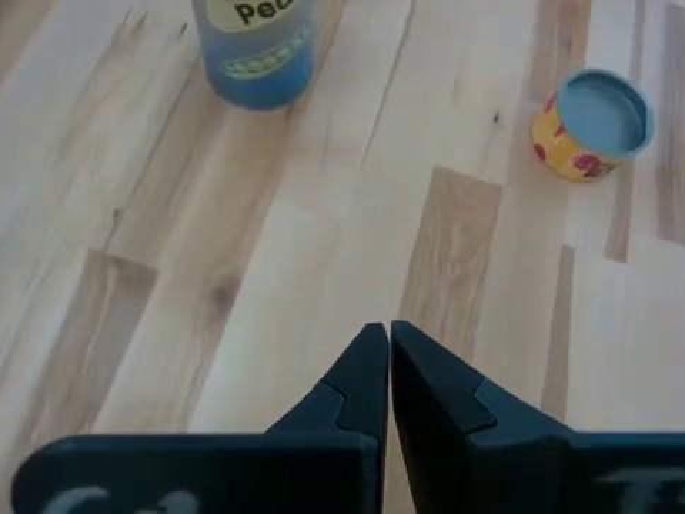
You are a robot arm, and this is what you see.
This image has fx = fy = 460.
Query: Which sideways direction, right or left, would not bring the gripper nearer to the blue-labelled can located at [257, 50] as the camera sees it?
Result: right
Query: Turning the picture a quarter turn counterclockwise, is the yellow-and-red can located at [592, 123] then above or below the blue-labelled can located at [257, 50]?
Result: above
